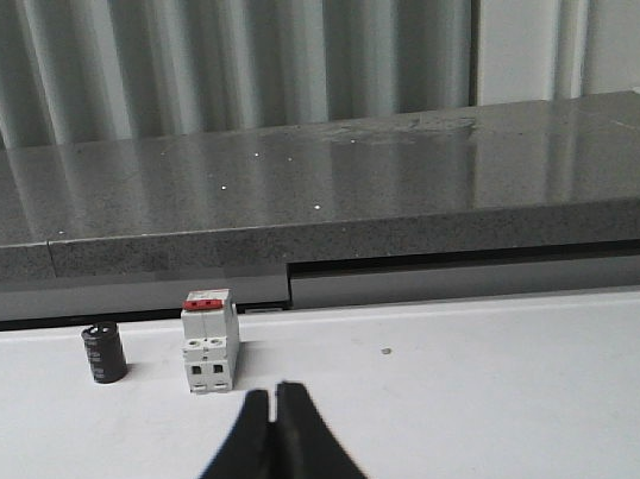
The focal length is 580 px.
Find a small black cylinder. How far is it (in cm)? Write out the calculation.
Position in the image: (101, 339)
Edges: (97, 323), (112, 382)
Apparent span = sqrt((112 - 97)^2 + (382 - 323)^2) = 61 px
Physical span ≈ 5.2 cm
Depth = focal length * physical span / apparent span = 580 * 5.2 / 61 = 49.4 cm
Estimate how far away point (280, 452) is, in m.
0.088
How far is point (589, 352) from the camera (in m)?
0.475
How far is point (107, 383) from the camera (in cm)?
50.8
